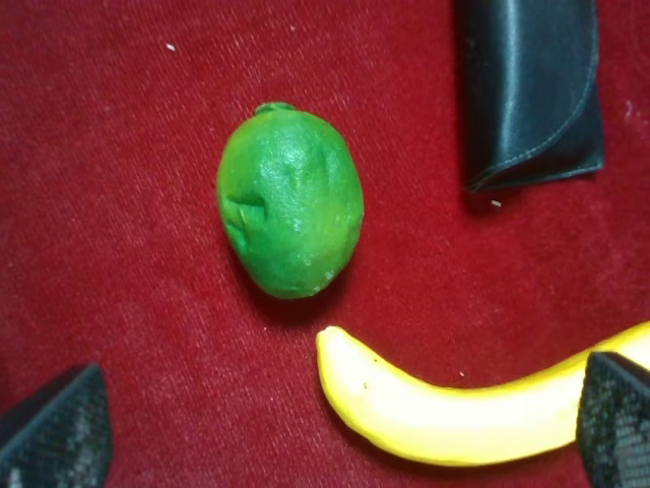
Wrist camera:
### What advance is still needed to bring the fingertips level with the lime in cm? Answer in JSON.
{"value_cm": 13}

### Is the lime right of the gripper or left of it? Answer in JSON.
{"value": "left"}

